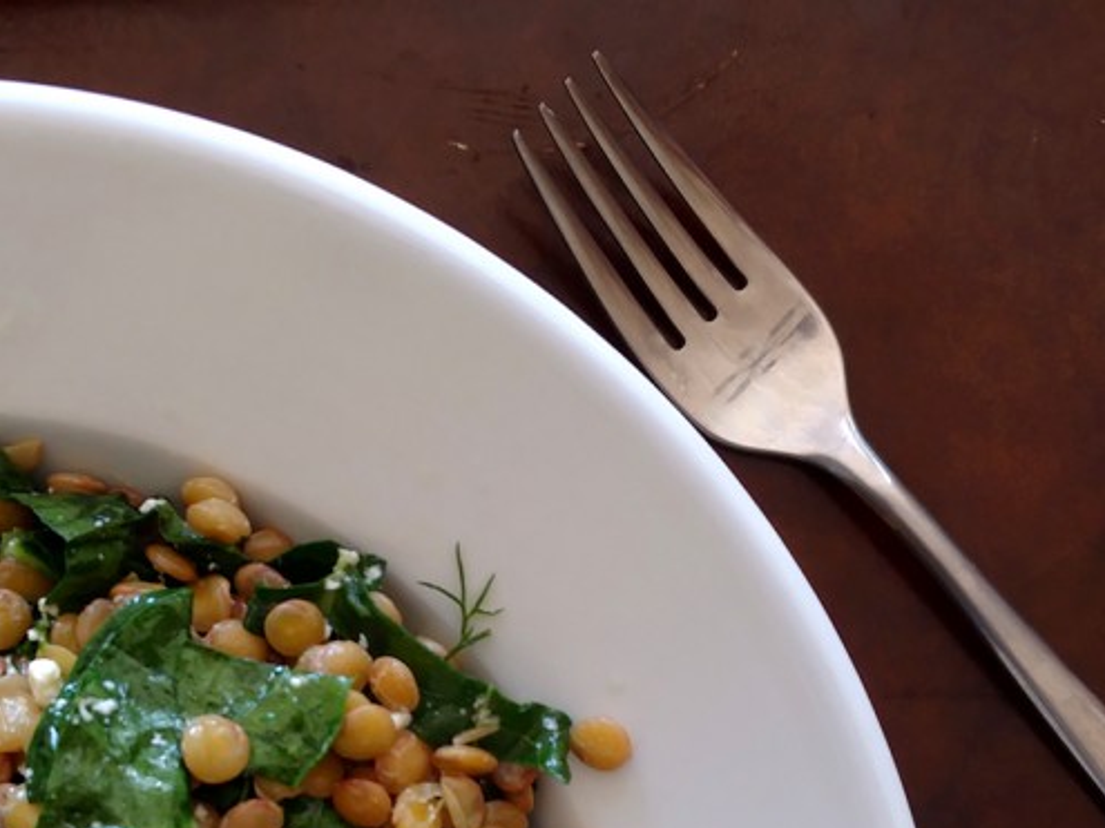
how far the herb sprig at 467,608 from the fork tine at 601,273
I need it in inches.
Roughly 2.1 in.
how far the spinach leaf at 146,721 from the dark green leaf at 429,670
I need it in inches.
Roughly 1.5 in.
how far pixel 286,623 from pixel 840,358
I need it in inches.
Roughly 3.4 in.
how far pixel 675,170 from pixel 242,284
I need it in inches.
Roughly 2.7 in.
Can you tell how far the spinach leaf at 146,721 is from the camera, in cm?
Roughly 27.9 cm.
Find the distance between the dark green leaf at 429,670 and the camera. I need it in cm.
Roughly 28.8 cm.
